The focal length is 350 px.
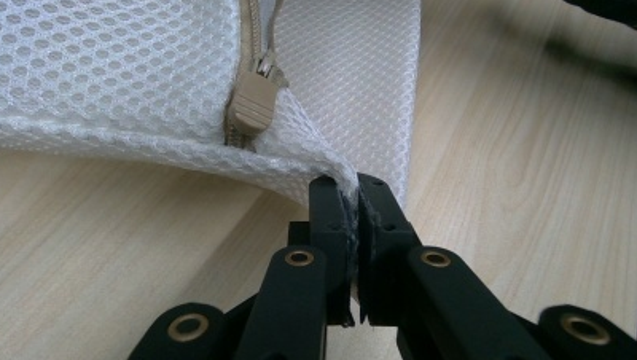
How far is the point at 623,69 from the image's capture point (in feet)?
0.723

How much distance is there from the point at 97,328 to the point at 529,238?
0.169m

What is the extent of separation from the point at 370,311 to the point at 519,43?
20.2 cm

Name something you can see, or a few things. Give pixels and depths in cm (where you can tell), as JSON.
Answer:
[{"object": "white mesh bag", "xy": [104, 69]}, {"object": "wooden table", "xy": [518, 164], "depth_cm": 16.8}]

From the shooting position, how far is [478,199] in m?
0.154

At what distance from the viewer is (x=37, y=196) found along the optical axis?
115 mm

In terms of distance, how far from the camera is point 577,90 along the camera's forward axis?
20.2 centimetres

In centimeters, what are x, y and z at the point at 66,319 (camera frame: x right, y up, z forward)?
(-7.7, -4.3, 10.3)

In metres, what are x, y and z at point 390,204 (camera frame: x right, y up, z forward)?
(0.018, -0.006, 0.085)

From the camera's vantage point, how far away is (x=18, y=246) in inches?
4.26

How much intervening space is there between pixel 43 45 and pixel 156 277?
0.249 feet

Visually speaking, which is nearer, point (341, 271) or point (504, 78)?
point (341, 271)

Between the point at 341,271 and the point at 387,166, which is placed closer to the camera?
the point at 341,271

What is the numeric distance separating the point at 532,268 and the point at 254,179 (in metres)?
0.125

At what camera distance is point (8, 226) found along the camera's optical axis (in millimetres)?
110

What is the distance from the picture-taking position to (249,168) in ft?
0.316

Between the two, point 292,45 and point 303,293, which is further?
point 292,45

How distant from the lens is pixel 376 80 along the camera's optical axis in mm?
157
